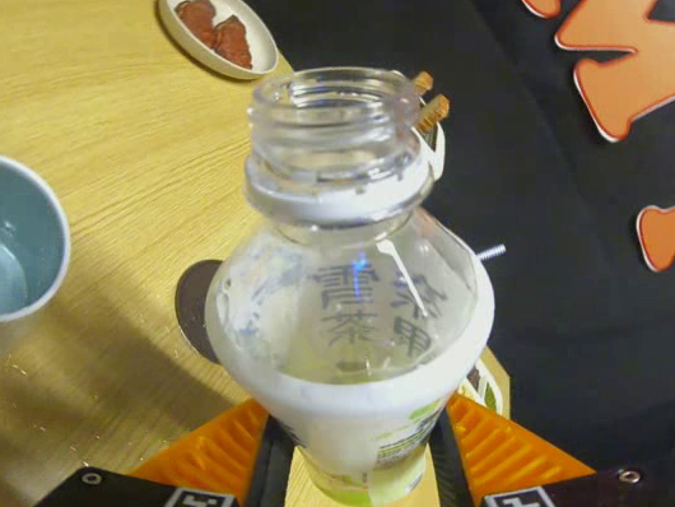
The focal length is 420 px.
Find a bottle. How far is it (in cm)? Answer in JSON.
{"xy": [353, 307], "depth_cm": 7.7}
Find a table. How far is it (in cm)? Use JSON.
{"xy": [47, 65], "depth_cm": 25.1}
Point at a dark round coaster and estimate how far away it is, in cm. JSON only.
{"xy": [195, 307], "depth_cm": 27.6}
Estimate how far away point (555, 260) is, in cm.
67.2
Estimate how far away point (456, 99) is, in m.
0.607
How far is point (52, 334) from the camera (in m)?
0.174
